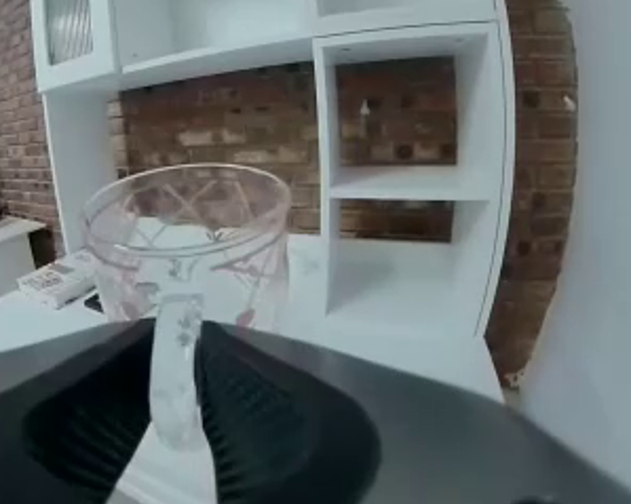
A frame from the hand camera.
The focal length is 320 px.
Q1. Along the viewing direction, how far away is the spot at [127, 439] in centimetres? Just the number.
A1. 8.4

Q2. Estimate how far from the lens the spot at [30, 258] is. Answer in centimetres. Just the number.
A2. 105.0

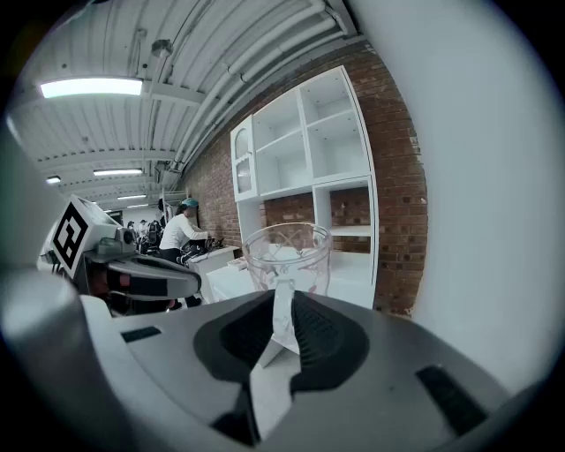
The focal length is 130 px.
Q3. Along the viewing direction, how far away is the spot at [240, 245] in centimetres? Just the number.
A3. 174.8

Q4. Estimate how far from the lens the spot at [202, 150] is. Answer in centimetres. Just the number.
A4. 231.2

